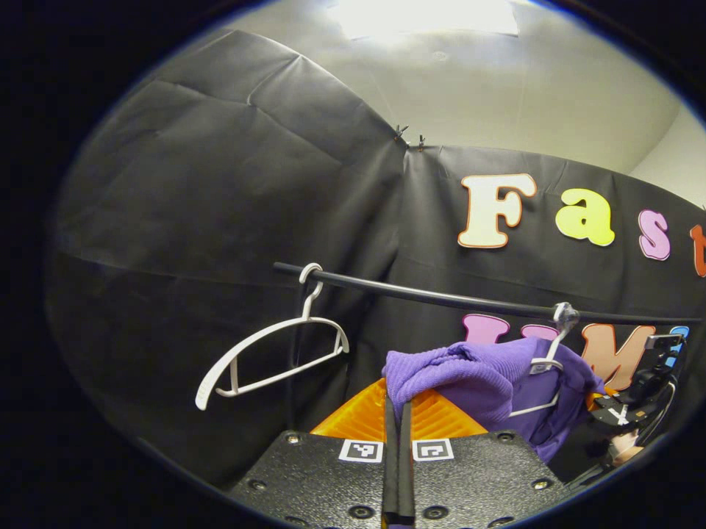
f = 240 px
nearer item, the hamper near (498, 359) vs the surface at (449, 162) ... No hamper visible.
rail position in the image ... (457, 300)
